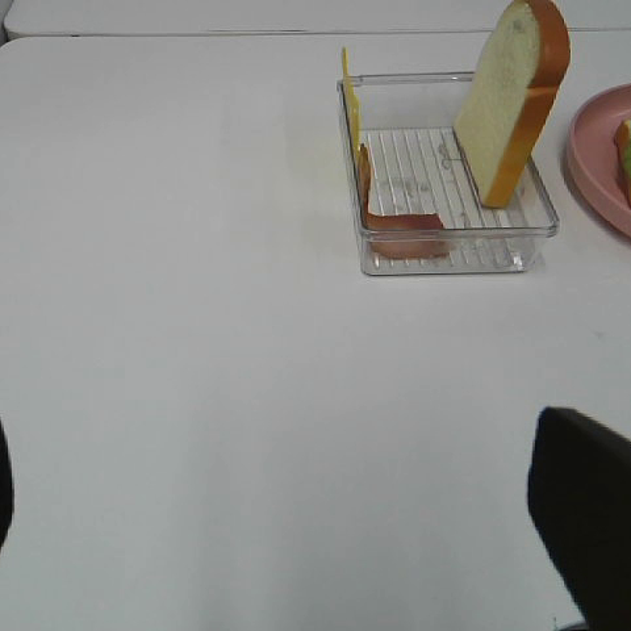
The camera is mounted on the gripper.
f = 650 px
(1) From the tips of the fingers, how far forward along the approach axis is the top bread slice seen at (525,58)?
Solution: 0.370 meters.
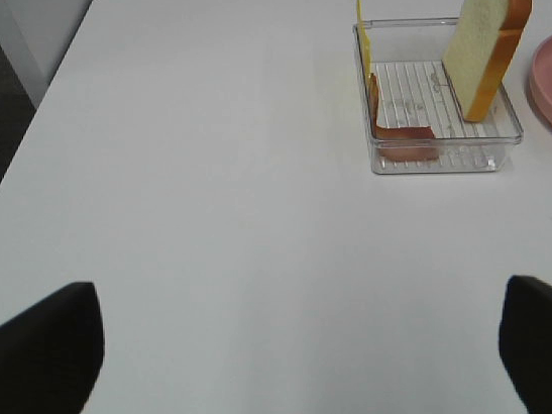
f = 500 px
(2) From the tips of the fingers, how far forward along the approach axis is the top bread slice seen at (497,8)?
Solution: 0.370 meters.
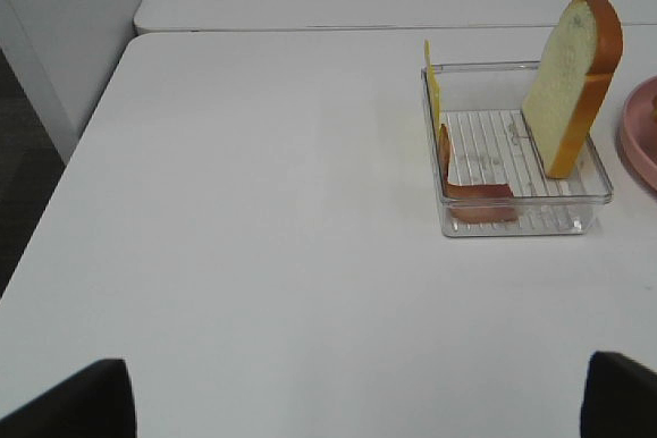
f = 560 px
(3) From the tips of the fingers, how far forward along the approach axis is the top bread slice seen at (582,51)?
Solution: 0.368 meters.
